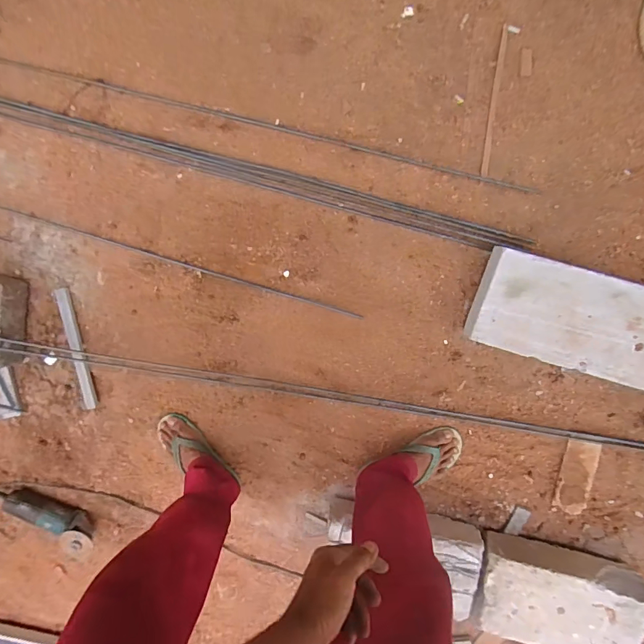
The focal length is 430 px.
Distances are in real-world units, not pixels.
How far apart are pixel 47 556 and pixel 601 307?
59.63 inches

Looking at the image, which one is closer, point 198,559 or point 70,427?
point 198,559

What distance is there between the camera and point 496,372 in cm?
95.6

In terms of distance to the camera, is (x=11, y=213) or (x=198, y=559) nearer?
(x=198, y=559)

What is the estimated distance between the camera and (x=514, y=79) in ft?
2.89

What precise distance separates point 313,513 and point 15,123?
116.0 cm

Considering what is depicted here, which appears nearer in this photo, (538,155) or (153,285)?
(538,155)

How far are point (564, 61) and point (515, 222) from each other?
0.32m

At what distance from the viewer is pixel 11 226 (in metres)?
1.03

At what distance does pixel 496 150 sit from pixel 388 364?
50.9 centimetres

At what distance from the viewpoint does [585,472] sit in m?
0.97

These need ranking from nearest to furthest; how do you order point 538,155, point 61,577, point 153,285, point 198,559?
point 198,559, point 538,155, point 153,285, point 61,577

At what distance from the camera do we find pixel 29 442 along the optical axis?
110.6 cm

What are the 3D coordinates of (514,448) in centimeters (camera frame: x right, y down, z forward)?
(44.2, 29.0, 98.7)

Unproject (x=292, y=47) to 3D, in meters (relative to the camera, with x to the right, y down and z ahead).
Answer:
(-0.062, -0.570, 0.891)

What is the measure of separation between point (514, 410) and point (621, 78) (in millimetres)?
712

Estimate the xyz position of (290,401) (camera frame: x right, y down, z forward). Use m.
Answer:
(-0.074, 0.187, 1.006)

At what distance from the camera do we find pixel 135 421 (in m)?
1.07

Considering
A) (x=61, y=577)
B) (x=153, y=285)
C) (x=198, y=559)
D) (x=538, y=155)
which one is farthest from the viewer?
(x=61, y=577)

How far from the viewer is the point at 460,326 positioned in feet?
3.10

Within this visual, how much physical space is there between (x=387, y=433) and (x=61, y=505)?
0.87 meters

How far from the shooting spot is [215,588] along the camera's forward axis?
1.16m

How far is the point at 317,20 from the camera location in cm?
88.2
